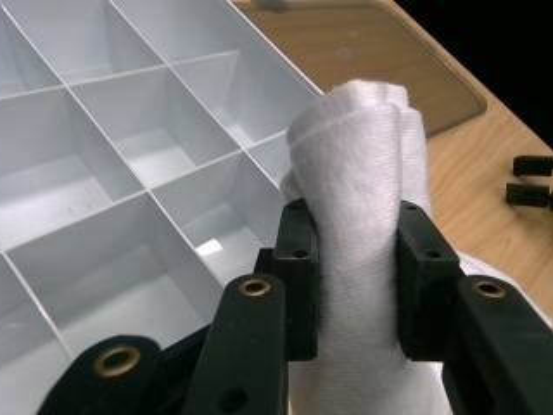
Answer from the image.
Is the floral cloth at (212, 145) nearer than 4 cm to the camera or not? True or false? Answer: Not in this picture
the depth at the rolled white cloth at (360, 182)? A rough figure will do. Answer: ~9 cm
